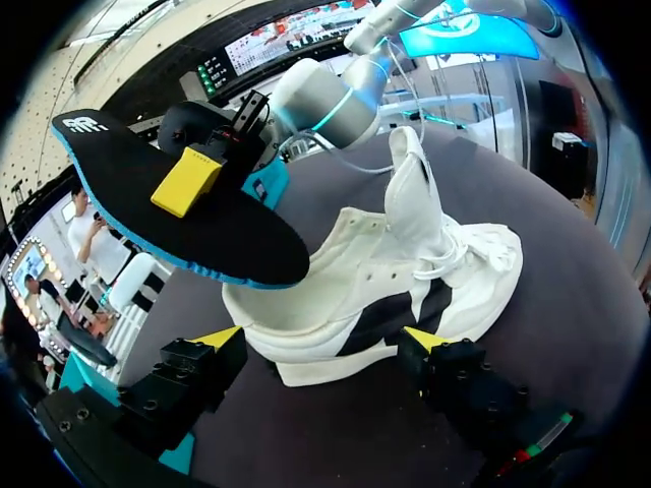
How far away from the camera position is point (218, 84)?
5004 mm

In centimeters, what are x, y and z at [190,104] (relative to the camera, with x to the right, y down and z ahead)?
(-12.2, -13.3, 13.6)

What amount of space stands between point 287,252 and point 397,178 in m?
0.078

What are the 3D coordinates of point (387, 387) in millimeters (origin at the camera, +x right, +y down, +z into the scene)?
(56, 122, 155)

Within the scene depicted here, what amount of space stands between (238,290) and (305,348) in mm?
65

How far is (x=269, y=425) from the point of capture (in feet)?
0.504

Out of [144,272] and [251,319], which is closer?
[251,319]

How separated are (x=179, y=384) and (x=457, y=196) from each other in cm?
41.7

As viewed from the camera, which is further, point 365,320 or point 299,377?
point 299,377

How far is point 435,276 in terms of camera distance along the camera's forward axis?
5.12 inches

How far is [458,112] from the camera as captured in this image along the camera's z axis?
116.27 inches

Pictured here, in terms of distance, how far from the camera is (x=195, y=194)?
9.5cm

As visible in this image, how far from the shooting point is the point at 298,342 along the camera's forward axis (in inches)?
5.52

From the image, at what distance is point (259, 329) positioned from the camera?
14.3 cm

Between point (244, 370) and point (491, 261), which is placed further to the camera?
point (244, 370)

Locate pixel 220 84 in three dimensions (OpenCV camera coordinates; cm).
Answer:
(-347.5, -552.2, 503.0)

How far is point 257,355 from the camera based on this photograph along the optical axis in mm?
227

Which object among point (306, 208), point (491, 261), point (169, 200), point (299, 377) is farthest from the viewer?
point (306, 208)

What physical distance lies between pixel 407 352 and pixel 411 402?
9.4cm

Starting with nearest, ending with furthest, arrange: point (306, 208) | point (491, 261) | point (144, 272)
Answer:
point (491, 261) < point (306, 208) < point (144, 272)

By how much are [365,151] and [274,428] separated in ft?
2.538

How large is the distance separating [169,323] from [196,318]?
0.312ft

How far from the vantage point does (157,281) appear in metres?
1.149
